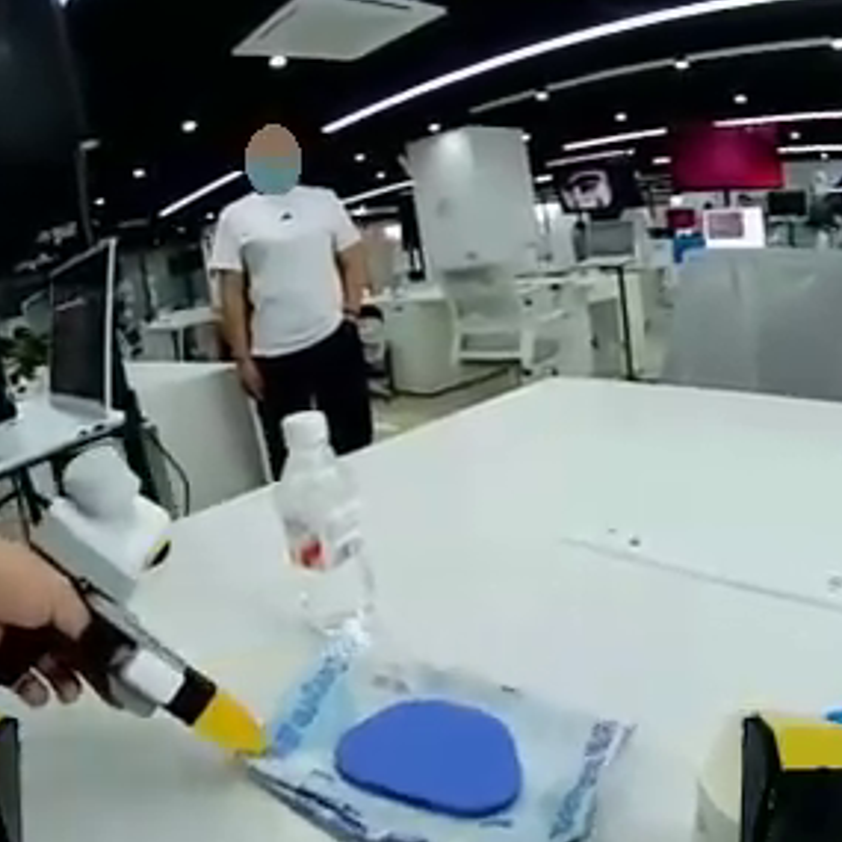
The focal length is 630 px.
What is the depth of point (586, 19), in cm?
322.6
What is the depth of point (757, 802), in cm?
7.5
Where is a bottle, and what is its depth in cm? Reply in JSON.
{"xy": [317, 494], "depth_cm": 45.5}
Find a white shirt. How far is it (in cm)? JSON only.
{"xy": [285, 240], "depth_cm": 187.0}
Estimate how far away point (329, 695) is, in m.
0.398
